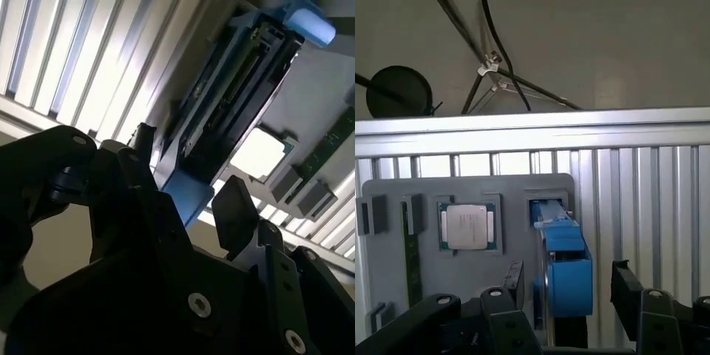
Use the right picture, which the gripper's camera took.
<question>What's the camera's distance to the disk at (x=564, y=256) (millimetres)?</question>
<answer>Approximately 141 millimetres.</answer>
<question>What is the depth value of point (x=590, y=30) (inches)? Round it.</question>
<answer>Approximately 43 inches.</answer>
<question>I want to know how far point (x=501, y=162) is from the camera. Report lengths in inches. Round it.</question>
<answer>Approximately 11 inches.</answer>
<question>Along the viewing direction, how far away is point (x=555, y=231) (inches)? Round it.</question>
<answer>Approximately 6 inches.</answer>
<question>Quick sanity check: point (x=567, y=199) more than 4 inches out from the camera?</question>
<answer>Yes.</answer>
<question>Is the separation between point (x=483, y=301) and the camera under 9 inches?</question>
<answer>Yes.</answer>
